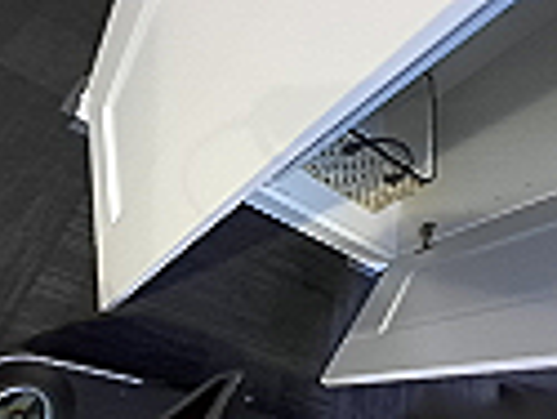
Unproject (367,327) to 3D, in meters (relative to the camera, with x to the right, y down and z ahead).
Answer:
(0.190, 0.252, 0.839)

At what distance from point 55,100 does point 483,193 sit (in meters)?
0.90

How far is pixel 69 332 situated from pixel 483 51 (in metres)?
1.14

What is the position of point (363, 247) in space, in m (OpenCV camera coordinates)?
(0.215, 0.096, 1.003)

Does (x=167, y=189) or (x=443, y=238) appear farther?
(x=443, y=238)

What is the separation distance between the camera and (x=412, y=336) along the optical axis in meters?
0.69

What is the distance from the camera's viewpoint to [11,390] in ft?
1.17

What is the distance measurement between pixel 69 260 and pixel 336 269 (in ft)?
1.99

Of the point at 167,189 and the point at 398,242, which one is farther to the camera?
the point at 398,242

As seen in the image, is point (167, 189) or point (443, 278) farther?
point (443, 278)

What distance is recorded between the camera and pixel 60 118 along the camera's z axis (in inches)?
29.50

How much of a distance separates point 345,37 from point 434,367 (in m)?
0.52

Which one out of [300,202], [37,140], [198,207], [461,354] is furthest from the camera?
[300,202]

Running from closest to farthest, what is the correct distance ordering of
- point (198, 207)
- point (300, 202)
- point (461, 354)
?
point (198, 207), point (461, 354), point (300, 202)

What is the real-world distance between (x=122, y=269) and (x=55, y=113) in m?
0.39

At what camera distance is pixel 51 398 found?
37.1 cm

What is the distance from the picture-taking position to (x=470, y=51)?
1048 mm

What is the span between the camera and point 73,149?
2.438 feet

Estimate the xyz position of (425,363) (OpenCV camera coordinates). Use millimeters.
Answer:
(228, 238, 603)

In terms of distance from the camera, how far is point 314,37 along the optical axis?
9.74 inches

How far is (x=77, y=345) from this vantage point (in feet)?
2.11

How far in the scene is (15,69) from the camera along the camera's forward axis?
0.73 m

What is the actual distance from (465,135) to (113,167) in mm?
840
